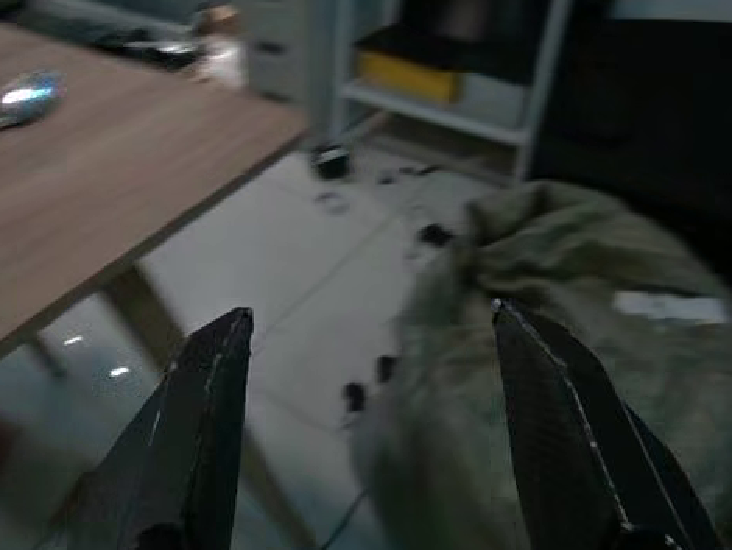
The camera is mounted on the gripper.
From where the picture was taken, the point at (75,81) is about 22 in away.
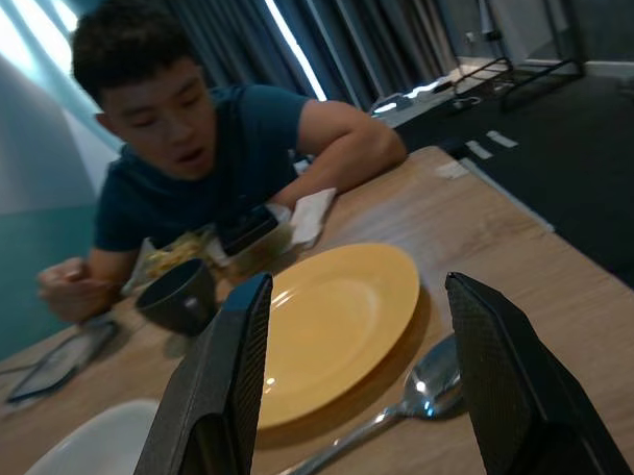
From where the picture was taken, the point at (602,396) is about 8 in away.
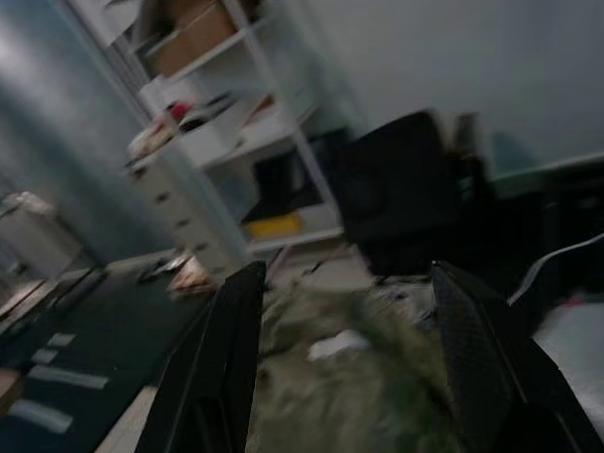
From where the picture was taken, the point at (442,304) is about 4 in away.
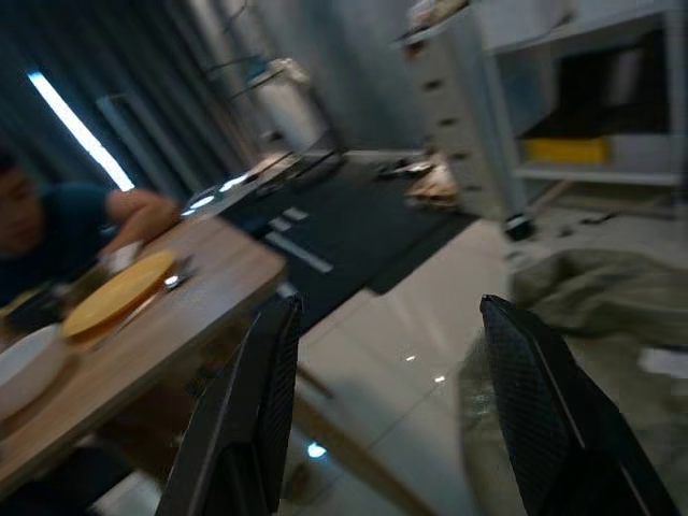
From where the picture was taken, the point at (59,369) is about 23 in away.
